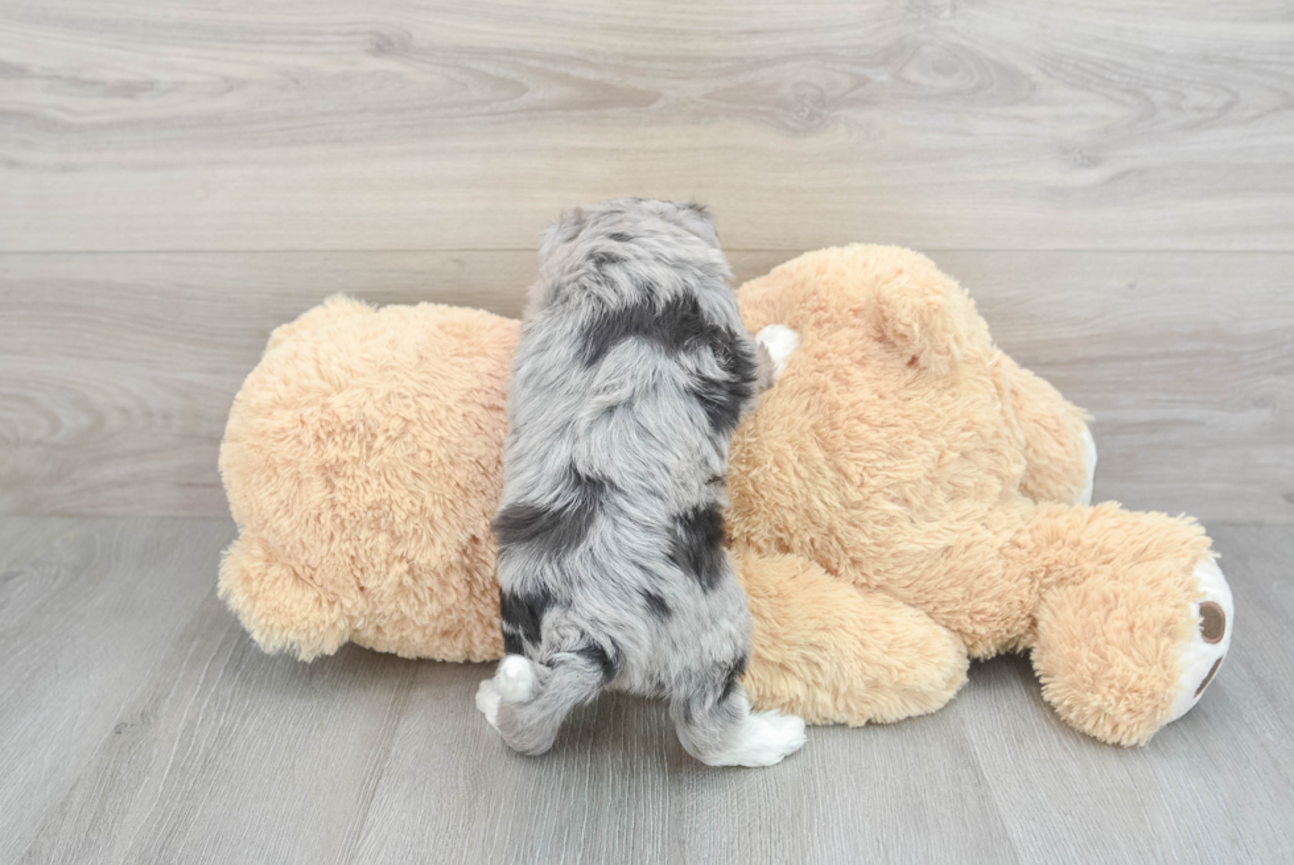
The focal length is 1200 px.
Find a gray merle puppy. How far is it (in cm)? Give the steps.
Position in the image: (627, 484)
Edges: (627, 690), (631, 198)
Size in pixels = sqrt((631 - 627)^2 + (690 - 198)^2) = 492 px
True size ≈ 27.6 cm
Distance from the camera = focal length * true size / size in pixels = 1200 * 27.6 / 492 = 67.3 cm
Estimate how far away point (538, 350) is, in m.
0.695
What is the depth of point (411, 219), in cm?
87.4
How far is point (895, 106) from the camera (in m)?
0.833
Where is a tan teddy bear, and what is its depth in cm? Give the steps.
Position in the image: (815, 515)
Edges: (221, 452), (1211, 555)
Size in pixels = sqrt((1211 - 221)^2 + (555 - 452)^2) = 995 px
True size ≈ 63.1 cm
Distance from the camera = focal length * true size / size in pixels = 1200 * 63.1 / 995 = 76.1 cm
